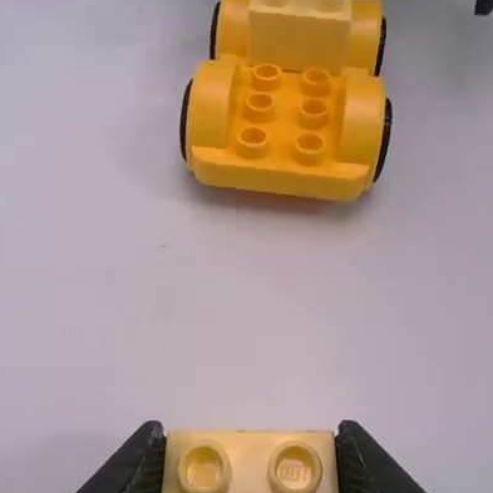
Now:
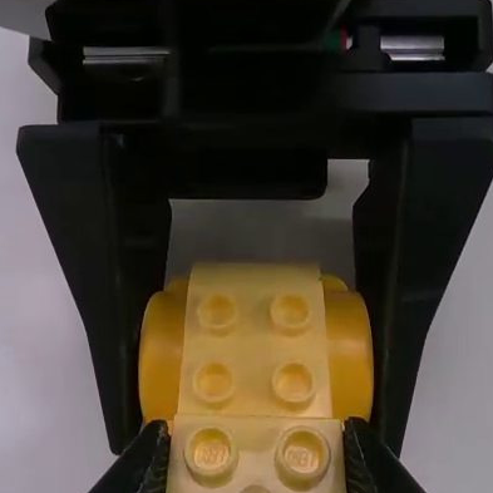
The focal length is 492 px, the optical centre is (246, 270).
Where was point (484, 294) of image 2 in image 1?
[445, 75]
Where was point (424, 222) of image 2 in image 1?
out of view
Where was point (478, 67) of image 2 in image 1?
moved
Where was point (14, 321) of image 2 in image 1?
[72, 61]
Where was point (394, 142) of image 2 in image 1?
out of view
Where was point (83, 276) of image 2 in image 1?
moved
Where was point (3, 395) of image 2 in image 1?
[62, 99]
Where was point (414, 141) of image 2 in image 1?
moved
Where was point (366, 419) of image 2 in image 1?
on the gripper
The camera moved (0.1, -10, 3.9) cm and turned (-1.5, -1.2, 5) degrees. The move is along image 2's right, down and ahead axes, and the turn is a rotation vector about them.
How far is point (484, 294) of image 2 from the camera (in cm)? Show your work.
Match in image 1: (445, 75)
Lens distortion: small
With the camera's turn undone = (445, 75) rotated by (1.5, 1.2, -5) degrees = (441, 41)
Disparity in y = 41 - 294 = -253 px
Pixels from centre = 41 - 270 = -229 px
Depth = (focal length * move down - pixels from centre * move ahead) / disparity = (492 * (-10) - (-229) * 3.9) / (-253) = (-4920 - (-893.1)) / (-253) = -4026.9 / (-253) = 15.9 cm
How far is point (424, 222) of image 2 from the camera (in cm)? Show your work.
Match in image 1: out of view, so can't triangulate
Depth: about 10.2 cm
